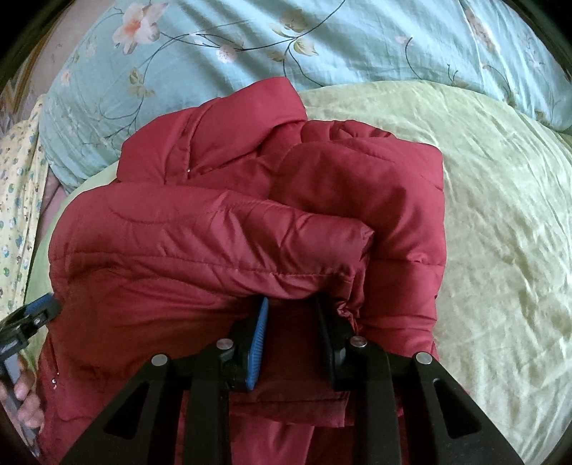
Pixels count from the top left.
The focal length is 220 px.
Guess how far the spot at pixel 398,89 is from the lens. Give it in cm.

~20.6 centimeters

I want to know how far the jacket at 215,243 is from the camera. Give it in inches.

~4.1 inches

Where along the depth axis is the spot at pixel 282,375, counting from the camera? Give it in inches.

~3.3 inches

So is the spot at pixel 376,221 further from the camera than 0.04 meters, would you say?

yes

